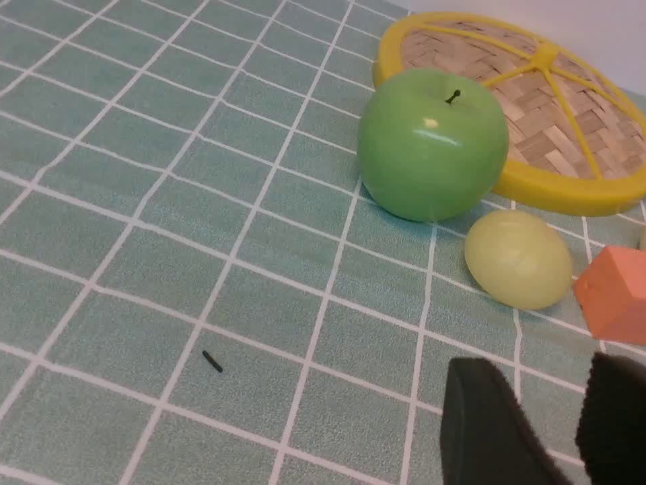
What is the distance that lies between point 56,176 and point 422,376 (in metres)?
0.19

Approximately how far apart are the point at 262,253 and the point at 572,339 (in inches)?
6.41

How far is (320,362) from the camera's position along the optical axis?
253 millimetres

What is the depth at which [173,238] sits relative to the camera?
27.5cm

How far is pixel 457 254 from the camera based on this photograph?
1.080 feet

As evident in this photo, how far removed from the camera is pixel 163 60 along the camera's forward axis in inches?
14.60

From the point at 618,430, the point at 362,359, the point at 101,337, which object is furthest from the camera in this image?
the point at 362,359

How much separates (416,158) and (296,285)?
0.09 metres

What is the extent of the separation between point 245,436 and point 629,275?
0.674 ft

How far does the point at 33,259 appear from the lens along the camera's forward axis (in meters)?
0.24

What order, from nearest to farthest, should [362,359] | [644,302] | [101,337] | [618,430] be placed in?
1. [618,430]
2. [101,337]
3. [362,359]
4. [644,302]

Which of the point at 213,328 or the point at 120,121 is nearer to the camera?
the point at 213,328

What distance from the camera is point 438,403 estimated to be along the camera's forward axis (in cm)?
25.8

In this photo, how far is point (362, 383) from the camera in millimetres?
252

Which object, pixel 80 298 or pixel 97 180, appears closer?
pixel 80 298

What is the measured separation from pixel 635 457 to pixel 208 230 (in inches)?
8.53

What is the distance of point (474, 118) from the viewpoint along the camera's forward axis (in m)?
0.30

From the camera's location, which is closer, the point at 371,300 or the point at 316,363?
the point at 316,363

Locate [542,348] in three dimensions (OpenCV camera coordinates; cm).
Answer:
(10.7, 5.2, 30.0)

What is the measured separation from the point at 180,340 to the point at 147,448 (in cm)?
4.6

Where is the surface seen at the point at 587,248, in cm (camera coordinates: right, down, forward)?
(15.8, 0.4, 36.9)

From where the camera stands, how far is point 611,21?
1.680 ft

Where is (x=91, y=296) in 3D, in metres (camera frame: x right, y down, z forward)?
(-0.092, 0.022, 0.240)
